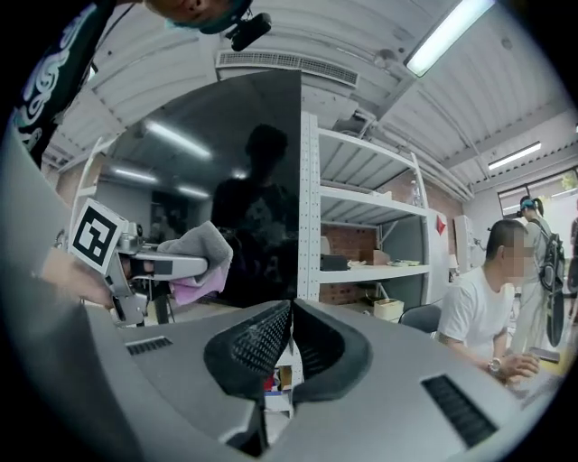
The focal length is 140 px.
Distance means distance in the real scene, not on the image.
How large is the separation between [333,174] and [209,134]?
1.169m

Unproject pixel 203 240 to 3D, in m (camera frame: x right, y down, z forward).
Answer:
(-0.131, 0.010, 0.179)

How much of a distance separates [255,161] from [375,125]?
1.838 metres

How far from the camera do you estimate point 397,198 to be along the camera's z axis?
1.184 meters

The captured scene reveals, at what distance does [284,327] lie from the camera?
0.095 m

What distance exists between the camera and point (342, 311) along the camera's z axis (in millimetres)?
80

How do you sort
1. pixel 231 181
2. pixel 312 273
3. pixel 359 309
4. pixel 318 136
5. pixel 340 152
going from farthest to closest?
pixel 359 309 > pixel 340 152 > pixel 318 136 > pixel 312 273 > pixel 231 181

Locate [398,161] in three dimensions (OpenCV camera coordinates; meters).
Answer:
(0.848, -0.584, 0.847)

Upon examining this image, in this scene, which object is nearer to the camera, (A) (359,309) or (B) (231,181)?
(B) (231,181)

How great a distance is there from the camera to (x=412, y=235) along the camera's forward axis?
0.991 m

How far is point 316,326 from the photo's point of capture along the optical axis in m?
0.076

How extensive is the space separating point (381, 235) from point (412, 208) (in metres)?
0.584

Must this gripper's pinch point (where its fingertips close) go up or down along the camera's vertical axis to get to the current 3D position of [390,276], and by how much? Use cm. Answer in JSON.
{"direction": "down", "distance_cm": 19.0}

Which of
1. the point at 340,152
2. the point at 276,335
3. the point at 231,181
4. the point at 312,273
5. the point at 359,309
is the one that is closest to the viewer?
the point at 276,335

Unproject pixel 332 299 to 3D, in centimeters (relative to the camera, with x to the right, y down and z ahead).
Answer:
(40.5, 66.2, 127.0)

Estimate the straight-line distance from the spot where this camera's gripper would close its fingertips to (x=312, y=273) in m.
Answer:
0.495

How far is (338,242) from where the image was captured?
133.7 centimetres

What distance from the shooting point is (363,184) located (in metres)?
1.342

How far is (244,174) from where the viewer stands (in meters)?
0.265

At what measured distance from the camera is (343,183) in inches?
54.30

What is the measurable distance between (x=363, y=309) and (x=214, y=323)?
1364 mm

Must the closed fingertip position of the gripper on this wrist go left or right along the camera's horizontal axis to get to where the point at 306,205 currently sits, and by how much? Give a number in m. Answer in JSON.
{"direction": "right", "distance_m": 0.071}

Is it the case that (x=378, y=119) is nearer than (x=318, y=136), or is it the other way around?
(x=318, y=136)

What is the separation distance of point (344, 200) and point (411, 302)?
1107 mm

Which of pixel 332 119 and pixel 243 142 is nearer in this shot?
pixel 243 142

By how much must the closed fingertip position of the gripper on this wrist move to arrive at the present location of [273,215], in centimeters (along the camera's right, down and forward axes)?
(-3.1, -8.9, 15.2)

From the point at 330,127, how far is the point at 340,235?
1.250 metres
